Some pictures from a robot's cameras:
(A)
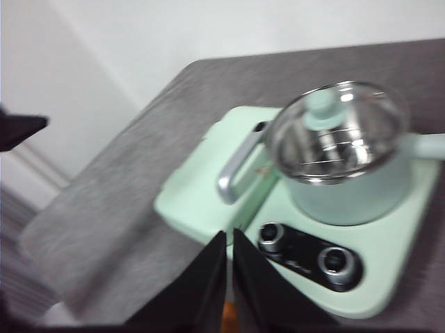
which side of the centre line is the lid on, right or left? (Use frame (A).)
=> Right
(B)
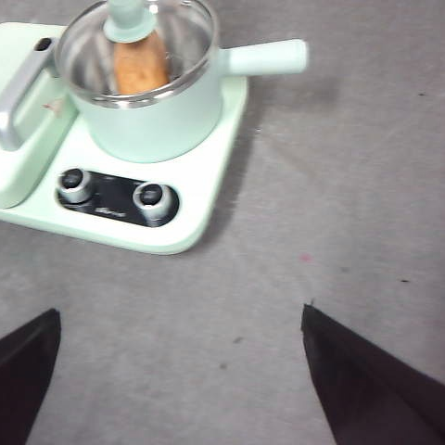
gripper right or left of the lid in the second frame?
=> Right
